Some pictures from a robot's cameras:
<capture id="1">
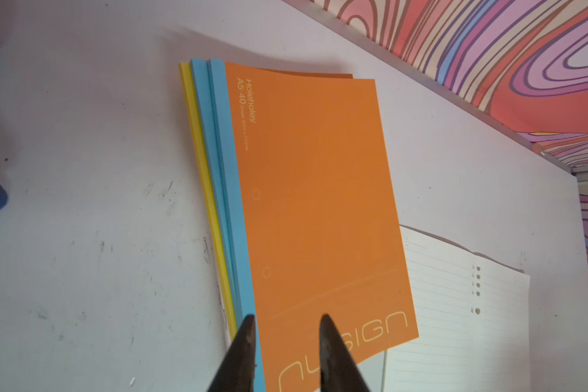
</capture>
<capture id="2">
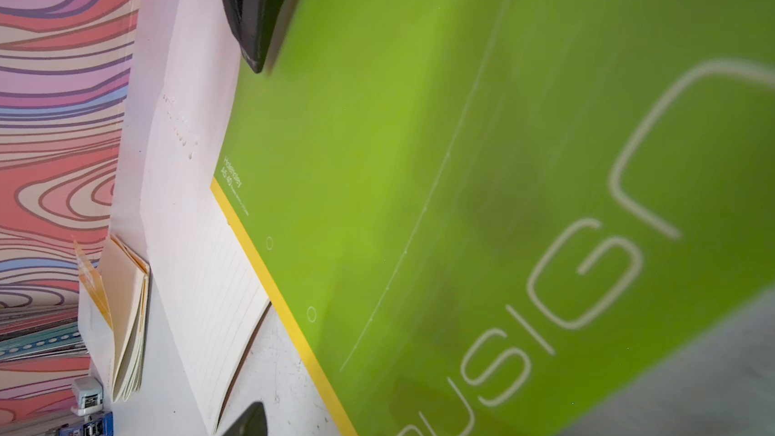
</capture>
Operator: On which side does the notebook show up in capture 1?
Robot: Right
